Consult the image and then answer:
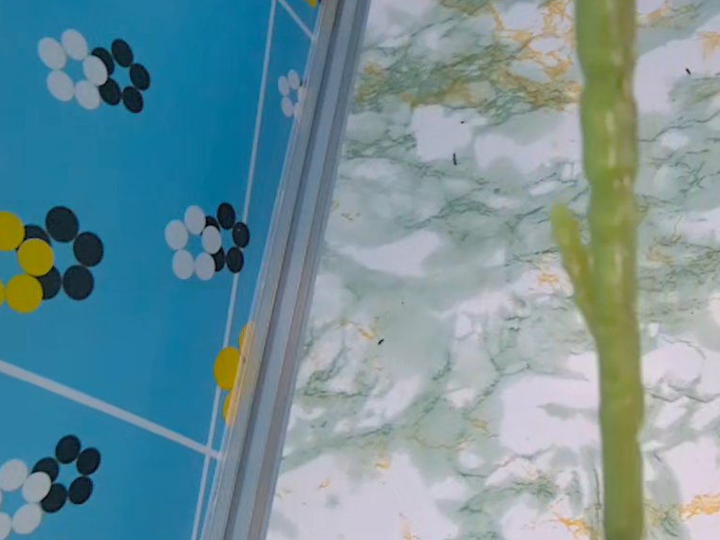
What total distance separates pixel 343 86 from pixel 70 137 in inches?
7.12

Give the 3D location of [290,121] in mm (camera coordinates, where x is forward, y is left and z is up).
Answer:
(558, 44, 105)

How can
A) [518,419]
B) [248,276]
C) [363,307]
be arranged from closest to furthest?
[518,419]
[363,307]
[248,276]

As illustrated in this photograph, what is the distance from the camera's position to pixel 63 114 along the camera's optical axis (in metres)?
0.422

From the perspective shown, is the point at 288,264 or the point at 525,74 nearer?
the point at 525,74

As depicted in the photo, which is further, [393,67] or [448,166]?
[393,67]

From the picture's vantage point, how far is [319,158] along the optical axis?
51.8 cm

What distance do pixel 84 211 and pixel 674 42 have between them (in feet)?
1.203

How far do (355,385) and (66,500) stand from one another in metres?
0.154

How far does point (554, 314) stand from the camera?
1.249 feet

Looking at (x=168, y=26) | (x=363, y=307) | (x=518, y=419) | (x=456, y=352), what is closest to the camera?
(x=518, y=419)

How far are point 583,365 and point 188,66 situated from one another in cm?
31.0

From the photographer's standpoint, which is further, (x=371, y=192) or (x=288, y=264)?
(x=288, y=264)

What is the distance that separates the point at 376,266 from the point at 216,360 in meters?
0.128

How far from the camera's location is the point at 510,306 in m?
0.396

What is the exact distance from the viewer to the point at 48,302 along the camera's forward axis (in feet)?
1.346

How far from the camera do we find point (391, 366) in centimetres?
41.9

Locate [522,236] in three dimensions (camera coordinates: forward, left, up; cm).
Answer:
(40.8, -10.2, 2.2)

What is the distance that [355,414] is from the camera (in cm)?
41.9

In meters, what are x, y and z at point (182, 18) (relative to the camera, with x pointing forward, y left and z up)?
(0.487, 0.099, 0.146)

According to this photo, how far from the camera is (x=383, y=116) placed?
48.8cm

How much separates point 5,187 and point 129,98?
3.53 inches

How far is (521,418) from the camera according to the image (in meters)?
0.369
